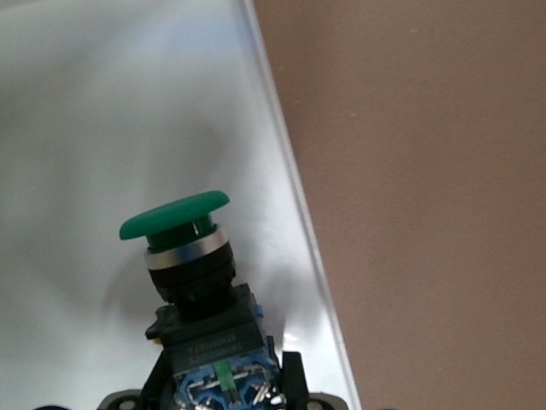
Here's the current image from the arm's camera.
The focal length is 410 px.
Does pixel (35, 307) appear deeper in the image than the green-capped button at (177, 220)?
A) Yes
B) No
A
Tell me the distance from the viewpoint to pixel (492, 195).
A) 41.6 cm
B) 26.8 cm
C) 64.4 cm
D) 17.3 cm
B
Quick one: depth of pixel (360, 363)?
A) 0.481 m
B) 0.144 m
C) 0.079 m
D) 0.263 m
D
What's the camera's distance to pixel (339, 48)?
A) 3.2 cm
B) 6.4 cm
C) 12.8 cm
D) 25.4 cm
D
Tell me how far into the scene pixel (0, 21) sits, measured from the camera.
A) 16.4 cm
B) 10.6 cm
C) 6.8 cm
A
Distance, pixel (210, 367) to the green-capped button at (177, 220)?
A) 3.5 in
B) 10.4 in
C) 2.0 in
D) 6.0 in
C
